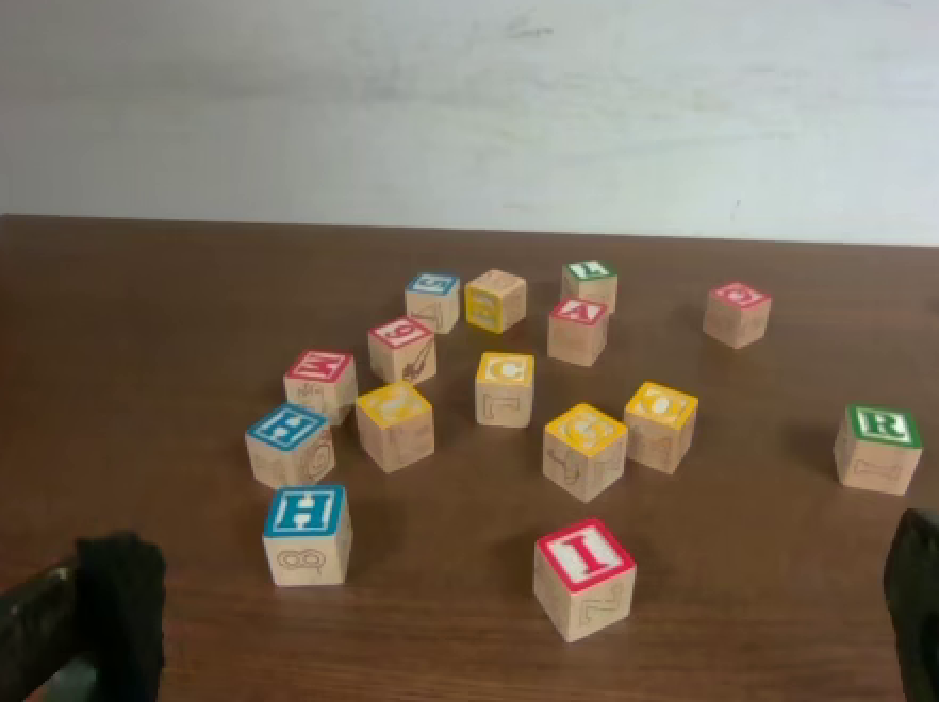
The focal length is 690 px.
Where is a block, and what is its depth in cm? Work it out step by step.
Pixel: (584, 564)
Opposite edges: (560, 529), (608, 625)
Size in the image = √((608 − 560)² + (625 − 529)²) = 107 px
Physical size ≈ 4.2 cm
Distance from the camera = focal length × physical size / size in the image = 690 × 4.2 / 107 = 27.1 cm
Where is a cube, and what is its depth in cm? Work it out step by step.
Pixel: (305, 535)
Opposite edges: (308, 488), (308, 583)
Size in the image = 583 − 488 = 95 px
Physical size ≈ 4.0 cm
Distance from the camera = focal length × physical size / size in the image = 690 × 4.0 / 95 = 29.1 cm
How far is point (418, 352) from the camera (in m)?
0.42
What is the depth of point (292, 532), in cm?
28.4
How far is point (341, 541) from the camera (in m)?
0.29
